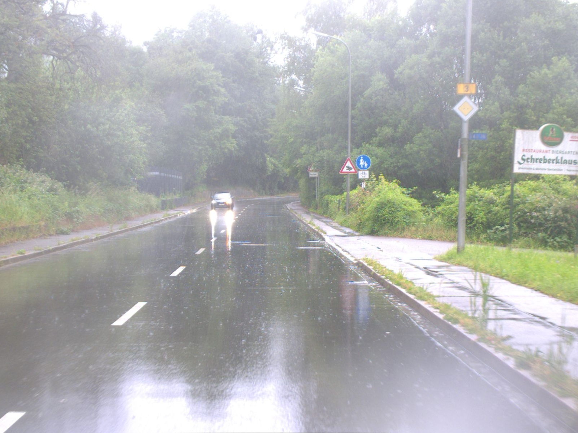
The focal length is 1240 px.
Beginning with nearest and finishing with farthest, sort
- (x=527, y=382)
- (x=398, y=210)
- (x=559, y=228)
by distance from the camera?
(x=527, y=382), (x=559, y=228), (x=398, y=210)

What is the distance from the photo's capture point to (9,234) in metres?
33.2

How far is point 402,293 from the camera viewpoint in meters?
19.3

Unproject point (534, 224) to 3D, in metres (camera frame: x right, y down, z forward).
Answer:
(7.88, 0.24, 39.82)

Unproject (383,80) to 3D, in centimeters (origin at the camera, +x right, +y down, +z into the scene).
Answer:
(556, -791, 7252)

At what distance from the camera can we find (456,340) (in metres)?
13.6

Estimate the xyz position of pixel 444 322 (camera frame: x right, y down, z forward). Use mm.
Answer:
(1841, 1253, 14697)

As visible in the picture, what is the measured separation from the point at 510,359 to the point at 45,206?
31.3 metres

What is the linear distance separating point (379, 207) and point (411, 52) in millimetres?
34248

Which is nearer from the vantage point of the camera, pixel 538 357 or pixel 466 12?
pixel 538 357

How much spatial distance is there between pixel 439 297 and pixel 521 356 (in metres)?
5.83

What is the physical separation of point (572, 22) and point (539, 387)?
61.9m

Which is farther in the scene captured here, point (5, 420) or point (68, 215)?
point (68, 215)

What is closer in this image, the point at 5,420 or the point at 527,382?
the point at 5,420

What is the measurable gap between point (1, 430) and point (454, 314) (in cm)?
770

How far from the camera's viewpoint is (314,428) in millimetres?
8102

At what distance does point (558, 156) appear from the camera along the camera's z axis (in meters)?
28.6

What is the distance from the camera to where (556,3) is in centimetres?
6922

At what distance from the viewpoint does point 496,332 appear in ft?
40.1

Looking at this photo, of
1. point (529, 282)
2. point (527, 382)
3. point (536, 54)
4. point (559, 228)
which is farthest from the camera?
point (536, 54)

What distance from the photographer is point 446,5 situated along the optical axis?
73522 millimetres

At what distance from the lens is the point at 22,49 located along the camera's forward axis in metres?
43.3

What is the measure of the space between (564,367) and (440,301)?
707cm
